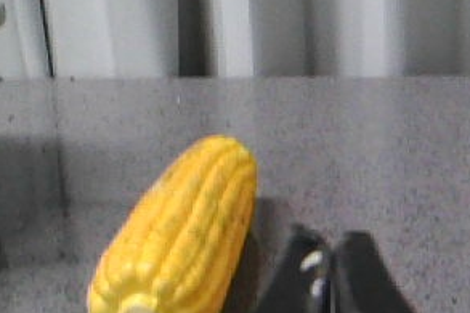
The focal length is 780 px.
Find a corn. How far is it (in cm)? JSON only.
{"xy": [164, 273], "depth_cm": 28.4}
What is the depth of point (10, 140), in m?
0.555
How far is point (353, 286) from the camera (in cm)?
8.9
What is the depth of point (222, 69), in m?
0.727
